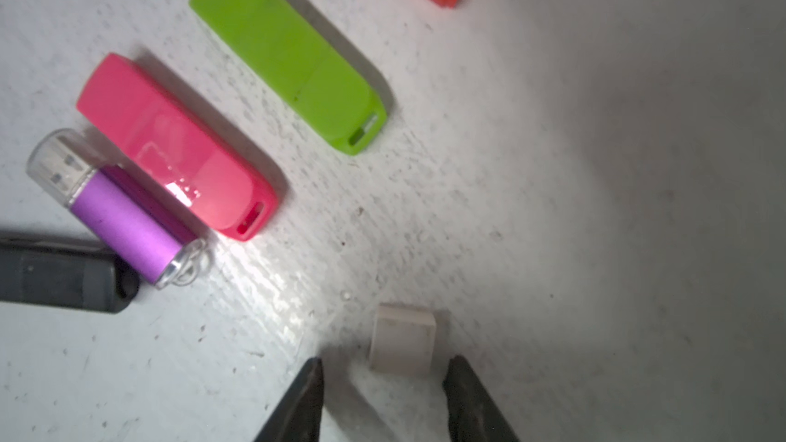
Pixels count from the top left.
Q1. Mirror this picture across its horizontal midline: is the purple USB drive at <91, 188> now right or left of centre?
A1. left

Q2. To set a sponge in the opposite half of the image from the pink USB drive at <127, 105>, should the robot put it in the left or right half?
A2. right

